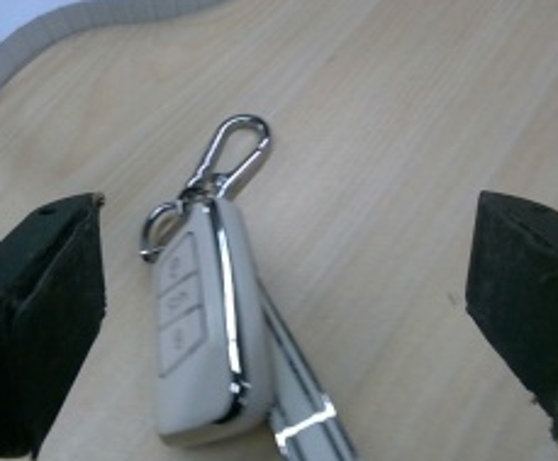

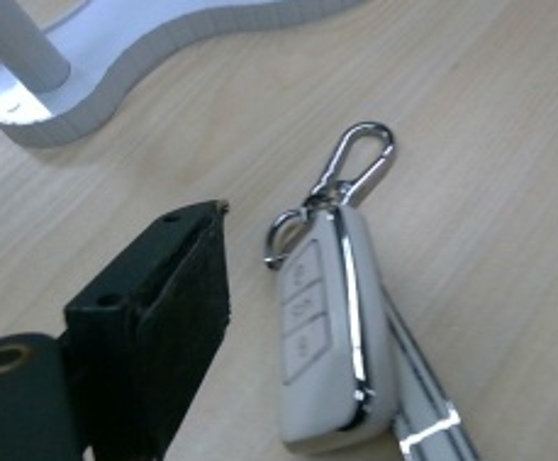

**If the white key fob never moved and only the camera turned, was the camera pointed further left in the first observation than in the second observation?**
no

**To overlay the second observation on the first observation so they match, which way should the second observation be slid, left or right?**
left

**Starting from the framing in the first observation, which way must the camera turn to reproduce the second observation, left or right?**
left

